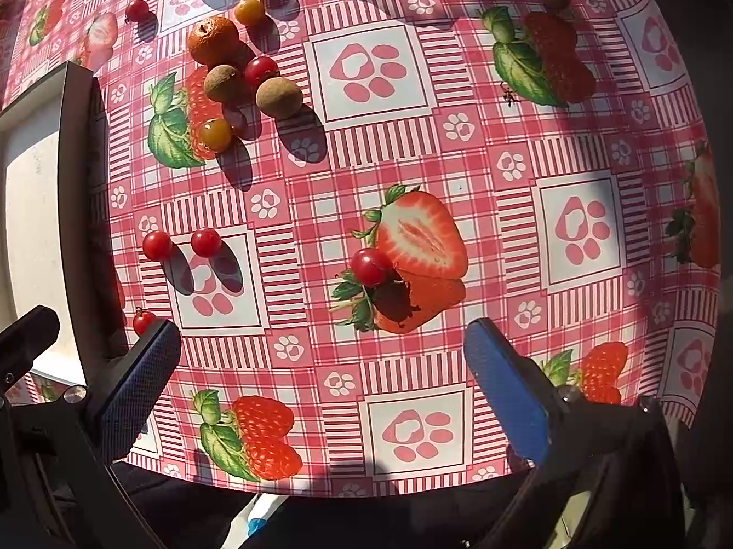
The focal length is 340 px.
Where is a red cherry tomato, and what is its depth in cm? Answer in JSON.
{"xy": [370, 266], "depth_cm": 18.1}
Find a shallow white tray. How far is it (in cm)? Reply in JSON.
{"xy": [35, 209], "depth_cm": 25.7}
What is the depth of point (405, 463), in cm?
19.0
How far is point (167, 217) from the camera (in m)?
0.226
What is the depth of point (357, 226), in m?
0.200
